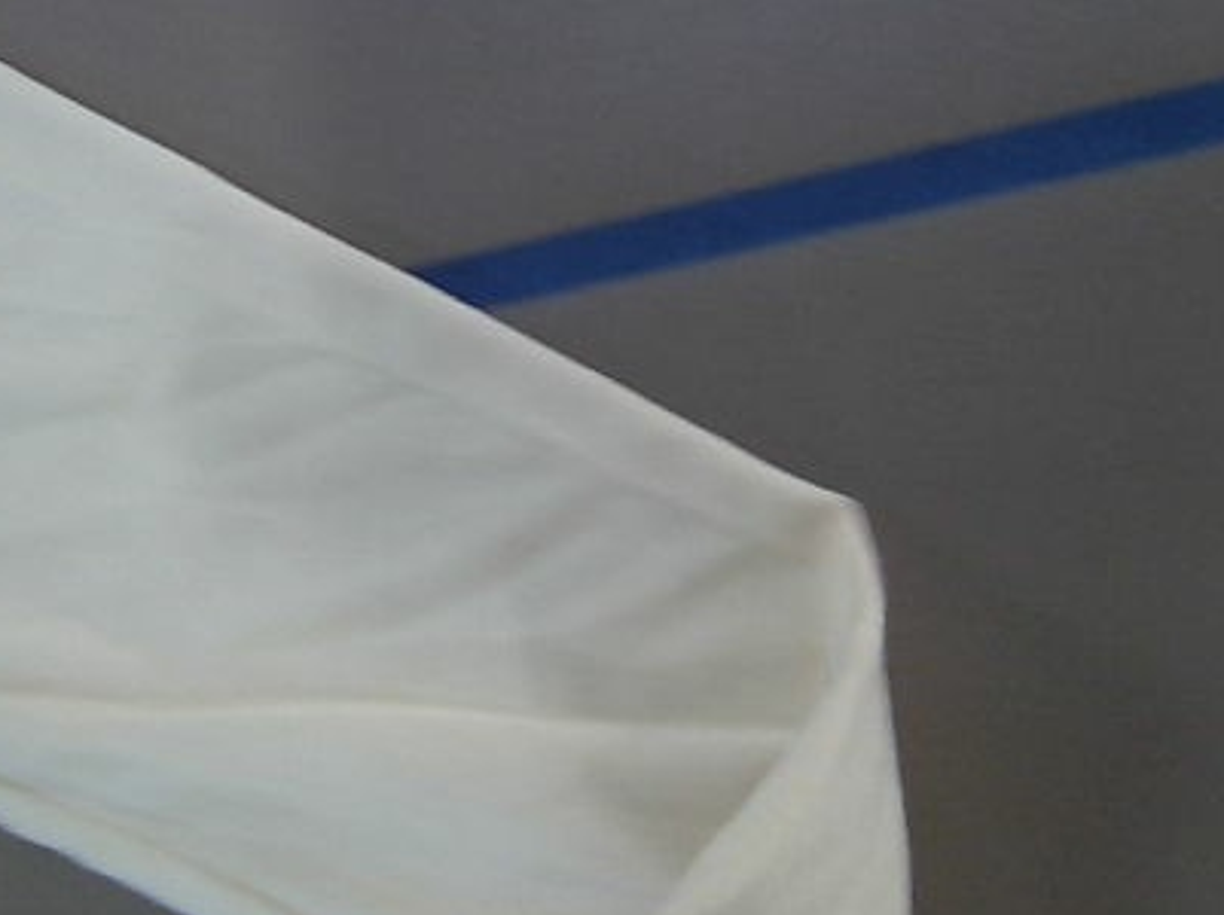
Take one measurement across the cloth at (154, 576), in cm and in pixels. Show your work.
Physical size ~ 12.7 cm
Edge pixels: (27, 833), (325, 235)
Apparent size = sqrt((325 - 27)**2 + (833 - 235)**2) = 668 px
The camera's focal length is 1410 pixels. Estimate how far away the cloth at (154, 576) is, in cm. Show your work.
Distance from the camera = focal length * physical size / apparent size = 1410 * 12.7 / 668 = 26.8 cm
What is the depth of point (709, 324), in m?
0.24
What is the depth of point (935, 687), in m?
0.23
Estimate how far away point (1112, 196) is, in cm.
23.0
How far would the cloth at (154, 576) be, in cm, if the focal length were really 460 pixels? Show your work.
Distance from the camera = focal length * physical size / apparent size = 460 * 12.7 / 668 = 8.7 cm
